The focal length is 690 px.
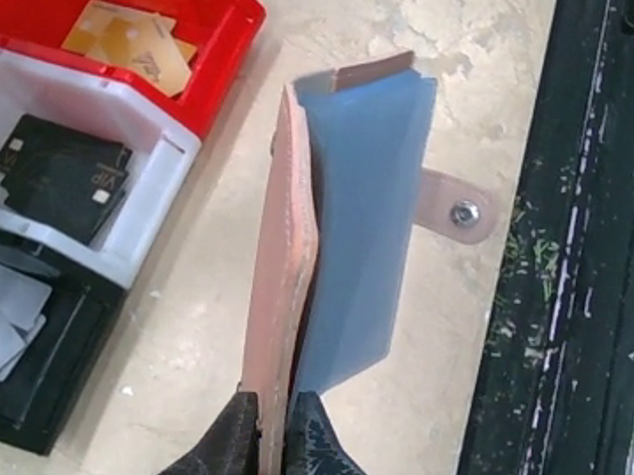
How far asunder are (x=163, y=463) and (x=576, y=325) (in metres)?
0.286

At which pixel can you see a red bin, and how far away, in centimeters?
(230, 52), 53.1 centimeters

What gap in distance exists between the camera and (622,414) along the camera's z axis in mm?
416

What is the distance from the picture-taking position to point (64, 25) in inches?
23.16

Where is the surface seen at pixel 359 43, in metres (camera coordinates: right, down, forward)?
(0.033, -0.152, 0.556)

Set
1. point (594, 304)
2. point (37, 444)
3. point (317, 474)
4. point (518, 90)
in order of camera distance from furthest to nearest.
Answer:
1. point (518, 90)
2. point (594, 304)
3. point (37, 444)
4. point (317, 474)

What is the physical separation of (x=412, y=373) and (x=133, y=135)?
26.6 cm

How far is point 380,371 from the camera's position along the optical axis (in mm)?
449

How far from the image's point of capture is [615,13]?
1.768 feet

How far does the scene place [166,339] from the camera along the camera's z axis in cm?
47.6

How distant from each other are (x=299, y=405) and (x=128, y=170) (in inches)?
16.91

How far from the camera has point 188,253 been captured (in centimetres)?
50.1

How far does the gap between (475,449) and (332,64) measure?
1.012ft

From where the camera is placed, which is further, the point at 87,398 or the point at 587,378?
the point at 87,398

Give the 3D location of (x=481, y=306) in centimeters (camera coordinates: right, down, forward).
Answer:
(11.0, 4.7, 46.0)

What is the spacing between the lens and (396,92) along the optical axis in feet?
0.579

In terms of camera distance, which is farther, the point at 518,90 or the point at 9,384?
the point at 518,90

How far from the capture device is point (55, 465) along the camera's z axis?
0.450 meters
